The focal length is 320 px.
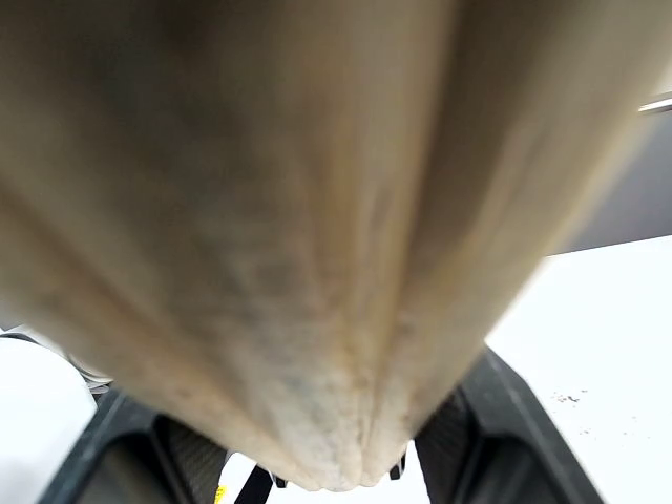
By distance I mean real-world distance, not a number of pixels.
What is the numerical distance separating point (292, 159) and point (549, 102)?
0.06 meters

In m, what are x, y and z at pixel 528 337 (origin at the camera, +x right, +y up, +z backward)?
(0.337, -0.113, -0.537)

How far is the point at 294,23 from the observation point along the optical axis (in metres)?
0.06

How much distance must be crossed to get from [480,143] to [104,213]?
90 mm

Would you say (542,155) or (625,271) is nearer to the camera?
(542,155)

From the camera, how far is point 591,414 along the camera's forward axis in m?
0.38

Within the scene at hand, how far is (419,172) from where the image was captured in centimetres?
7.3

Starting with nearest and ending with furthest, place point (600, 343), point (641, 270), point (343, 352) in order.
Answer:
point (343, 352)
point (600, 343)
point (641, 270)

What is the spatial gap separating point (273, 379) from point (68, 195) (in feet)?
0.22

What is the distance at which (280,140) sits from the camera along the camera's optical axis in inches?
2.69

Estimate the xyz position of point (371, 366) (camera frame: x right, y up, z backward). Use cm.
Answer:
(0.9, -1.9, -6.3)

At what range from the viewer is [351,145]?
0.230ft

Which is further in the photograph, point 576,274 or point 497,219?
point 576,274

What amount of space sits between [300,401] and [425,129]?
6.4 cm

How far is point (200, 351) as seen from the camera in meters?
0.07

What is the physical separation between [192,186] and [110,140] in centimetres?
2.2

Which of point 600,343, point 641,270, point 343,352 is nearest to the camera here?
point 343,352

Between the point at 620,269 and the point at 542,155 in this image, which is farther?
the point at 620,269

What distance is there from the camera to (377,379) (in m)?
0.06

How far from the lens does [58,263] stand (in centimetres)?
8.1

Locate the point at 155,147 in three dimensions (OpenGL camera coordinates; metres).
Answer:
(-0.039, 0.028, -0.072)

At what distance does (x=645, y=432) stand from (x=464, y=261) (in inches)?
17.71

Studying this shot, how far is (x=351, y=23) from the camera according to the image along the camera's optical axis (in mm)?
63
